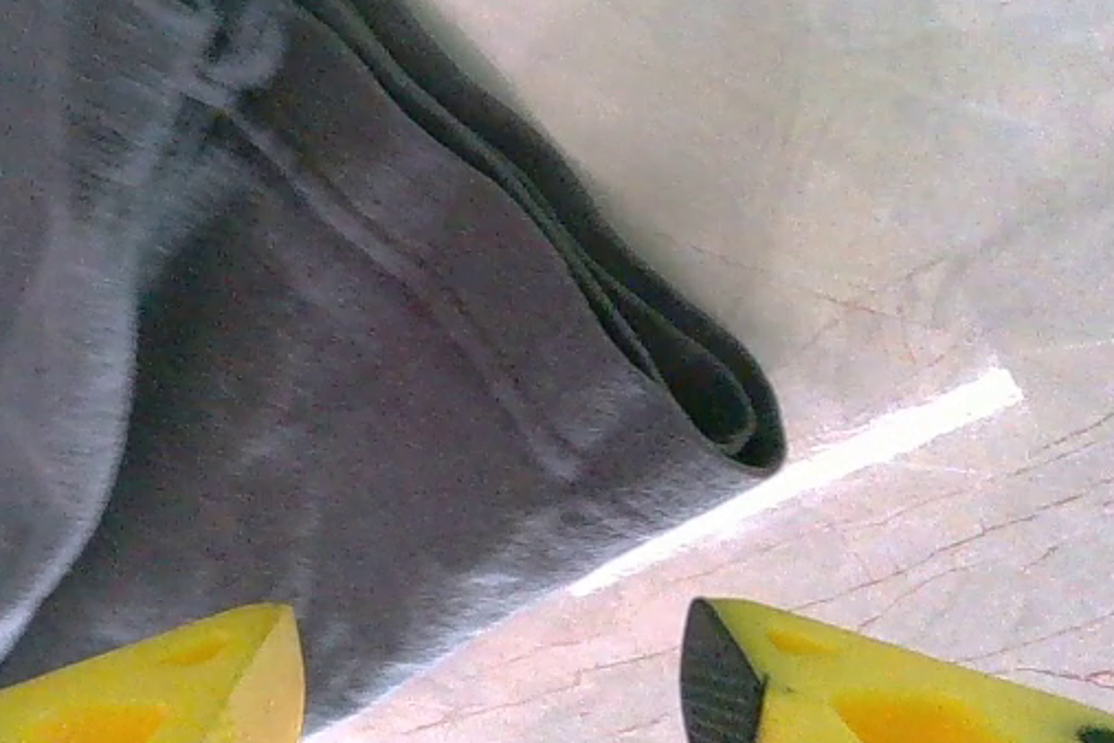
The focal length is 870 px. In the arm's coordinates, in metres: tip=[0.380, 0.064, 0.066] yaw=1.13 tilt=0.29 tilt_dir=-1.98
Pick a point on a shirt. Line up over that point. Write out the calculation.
Shirt: pixel (337, 319)
Where the gripper would land: (561, 453)
Gap right in the picture ≈ -0.038 m
Gap up in the picture ≈ 0.013 m
Picture right, in the arm's axes = (cos(yaw), sin(yaw)) = (cos(1.13), sin(1.13)) = (0.427, 0.904)
Picture up, in the arm's axes = (-sin(yaw), cos(yaw)) = (-0.904, 0.427)
Move = gap right × picture right + gap up × picture up = -0.038 × (0.427, 0.904) + 0.013 × (-0.904, 0.427) = (-0.028, -0.029) m
Goal = tip + move = (0.380, 0.064) + (-0.028, -0.029) = (0.352, 0.035) m
Distance to move = √((-0.028)² + (-0.029)²) = 0.040 m
Lined up before moving (within 0.02 m)? 0.040 ≥ 0.02, so no
